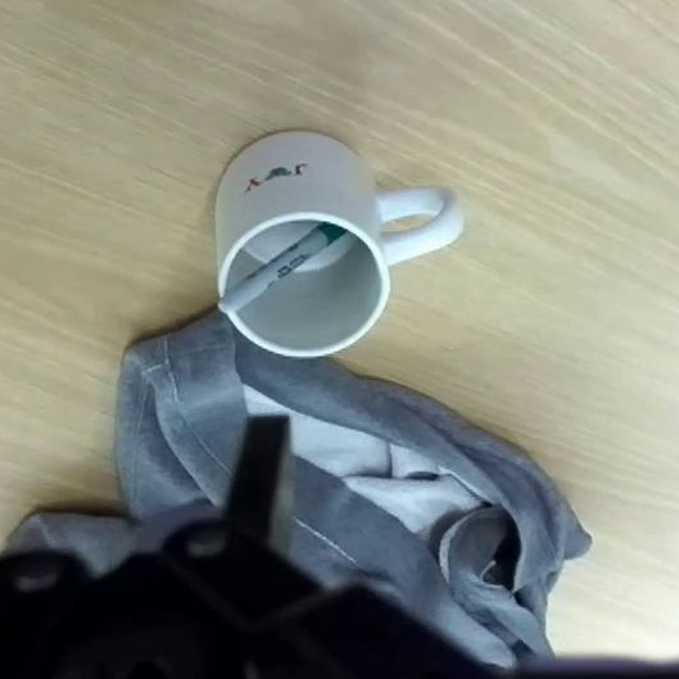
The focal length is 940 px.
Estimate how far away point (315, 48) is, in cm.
53.1
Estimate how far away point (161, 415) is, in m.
0.613
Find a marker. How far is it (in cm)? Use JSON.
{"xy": [284, 268], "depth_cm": 51.1}
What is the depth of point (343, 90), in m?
0.545
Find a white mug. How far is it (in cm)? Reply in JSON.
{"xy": [312, 197], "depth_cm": 48.6}
